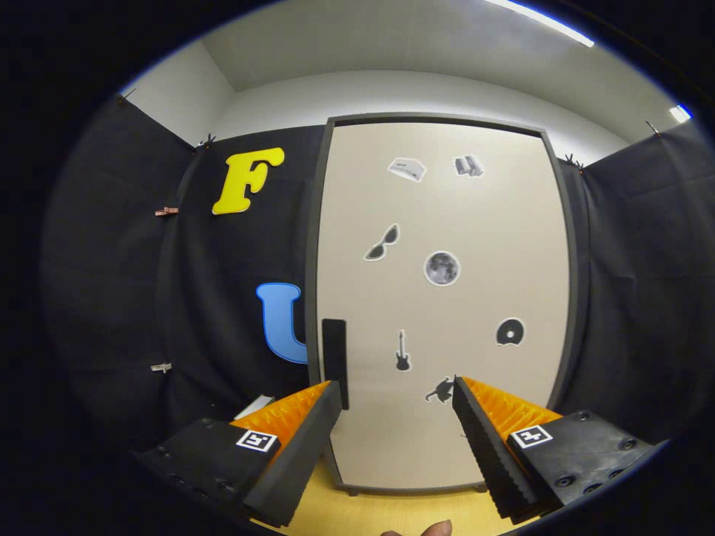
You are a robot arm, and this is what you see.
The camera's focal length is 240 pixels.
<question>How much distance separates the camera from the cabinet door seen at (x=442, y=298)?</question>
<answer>29.3 centimetres.</answer>
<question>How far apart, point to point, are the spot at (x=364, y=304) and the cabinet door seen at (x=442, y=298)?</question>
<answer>10.0 centimetres.</answer>
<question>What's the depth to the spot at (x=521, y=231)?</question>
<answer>27.8 centimetres.</answer>
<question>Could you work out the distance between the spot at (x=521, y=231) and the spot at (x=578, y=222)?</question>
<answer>80.8 centimetres.</answer>
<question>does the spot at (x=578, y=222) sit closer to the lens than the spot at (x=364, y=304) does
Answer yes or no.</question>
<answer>No.</answer>
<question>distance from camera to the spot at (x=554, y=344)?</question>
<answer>25.2 centimetres.</answer>
